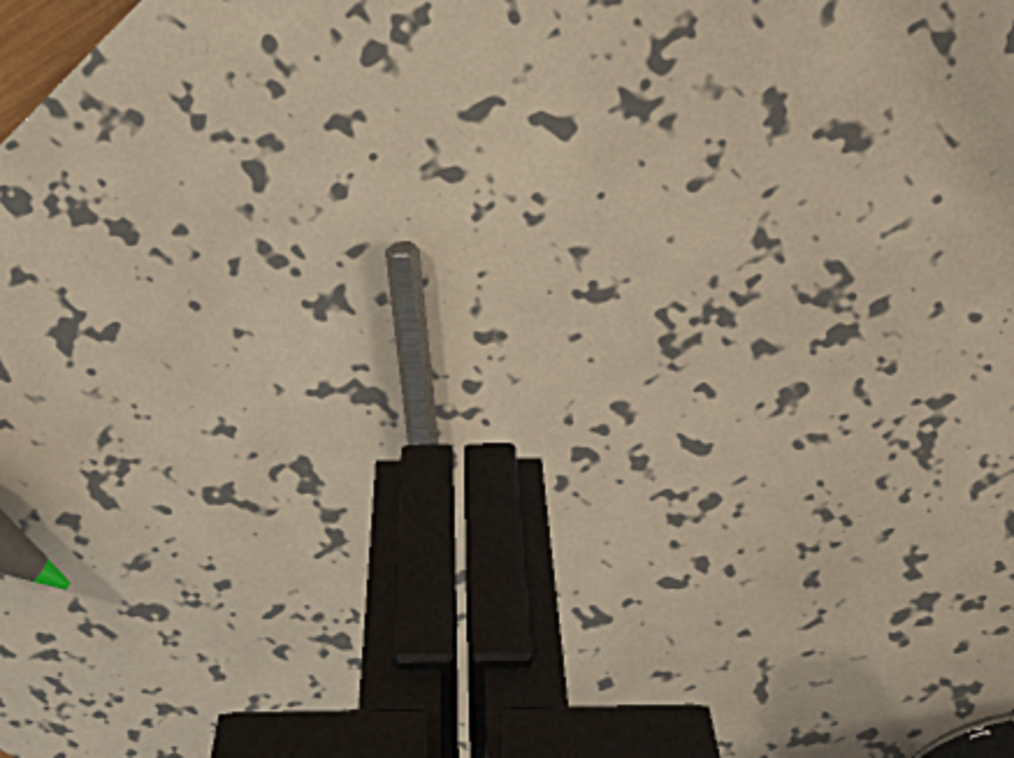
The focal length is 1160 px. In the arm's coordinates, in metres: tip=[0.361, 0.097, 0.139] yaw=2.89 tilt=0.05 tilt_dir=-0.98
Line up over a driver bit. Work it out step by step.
Driver bit: pixel (411, 341)
Going straight down, the gripper lands at: (471, 198)
Offset right in the image ≈ -0.011 m
Offset up in the image ≈ -0.026 m
Image right, in the arm's axes = (cos(yaw), sin(yaw)) = (cos(2.89), sin(2.89)) = (-0.969, 0.249)
Image up, in the arm's axes = (-sin(yaw), cos(yaw)) = (-0.249, -0.969)
Move = offset right × image right + offset up × image up = -0.011 × (-0.969, 0.249) + (-0.026) × (-0.249, -0.969) = (0.017, 0.022) m
Goal = tip + move = (0.361, 0.097) + (0.017, 0.022) = (0.378, 0.119) m
Distance to move = √(0.017² + 0.022²) = 0.028 m
Already lined up (within 0.02 m)? 0.028 ≥ 0.02, so no
